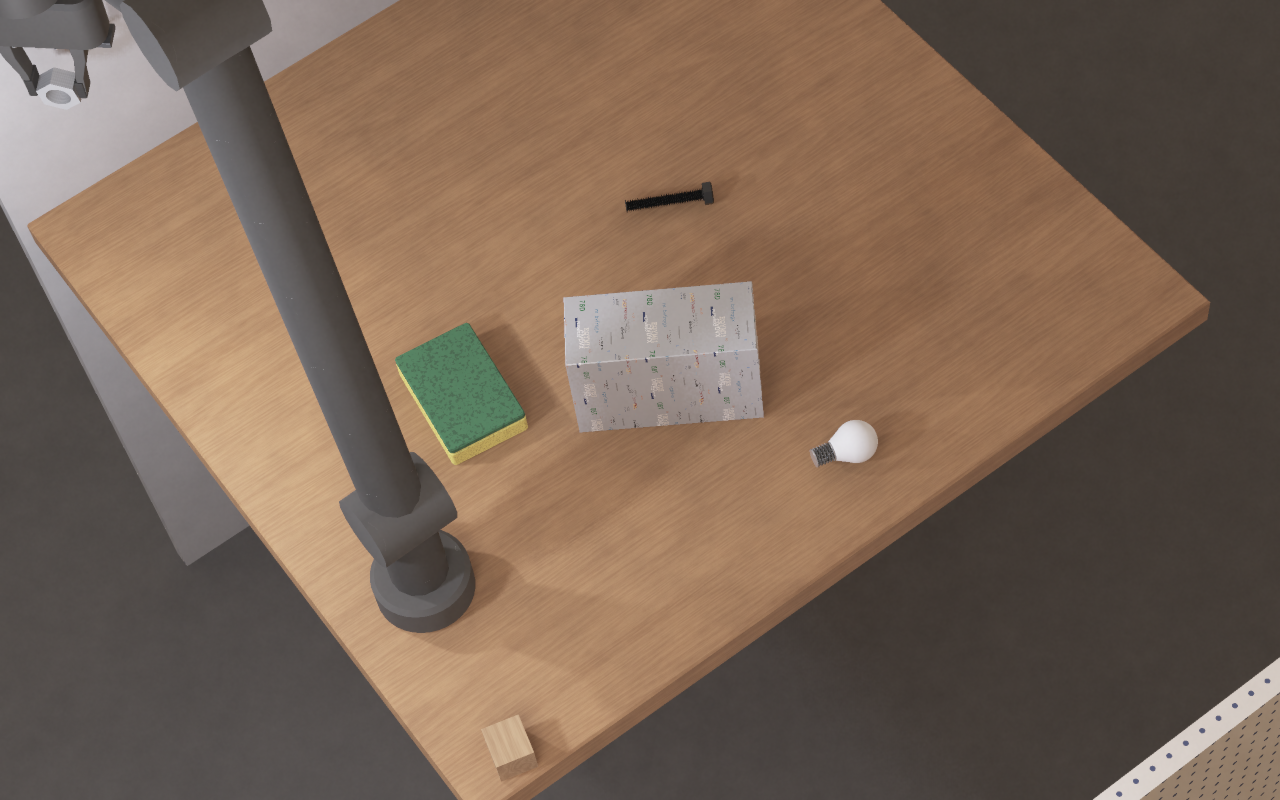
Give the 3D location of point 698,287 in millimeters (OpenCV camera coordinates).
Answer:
(47, -91, 2056)

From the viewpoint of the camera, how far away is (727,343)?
202.4cm

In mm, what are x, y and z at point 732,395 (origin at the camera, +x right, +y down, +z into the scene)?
(76, -4, 2075)

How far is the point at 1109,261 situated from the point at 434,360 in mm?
579

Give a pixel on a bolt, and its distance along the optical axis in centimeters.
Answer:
(673, 198), 221.9 centimeters

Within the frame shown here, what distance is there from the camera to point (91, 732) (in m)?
2.720

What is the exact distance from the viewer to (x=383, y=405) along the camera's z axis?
5.977ft

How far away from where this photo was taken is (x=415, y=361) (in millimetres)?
2138

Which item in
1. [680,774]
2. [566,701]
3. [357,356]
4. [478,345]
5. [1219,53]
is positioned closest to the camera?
[357,356]

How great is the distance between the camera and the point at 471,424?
6.887ft

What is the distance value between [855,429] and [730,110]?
14.88 inches

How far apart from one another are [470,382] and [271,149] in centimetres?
55.1

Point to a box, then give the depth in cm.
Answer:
(663, 356), 202.3 cm

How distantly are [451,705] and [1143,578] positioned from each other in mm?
988

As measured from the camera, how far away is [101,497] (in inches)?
113.28

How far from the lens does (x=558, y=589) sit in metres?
2.038

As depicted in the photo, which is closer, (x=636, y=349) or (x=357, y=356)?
(x=357, y=356)

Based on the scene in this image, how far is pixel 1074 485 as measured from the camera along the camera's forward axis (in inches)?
109.08

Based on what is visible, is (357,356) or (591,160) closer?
(357,356)
